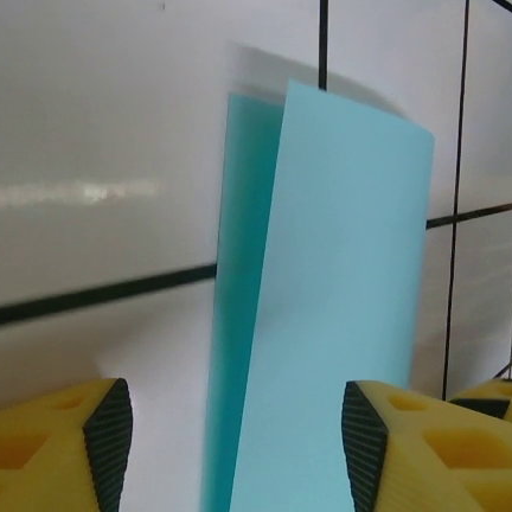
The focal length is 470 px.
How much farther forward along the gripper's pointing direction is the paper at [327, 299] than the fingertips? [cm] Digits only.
4.8
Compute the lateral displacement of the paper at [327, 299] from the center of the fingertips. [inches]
right 1.1
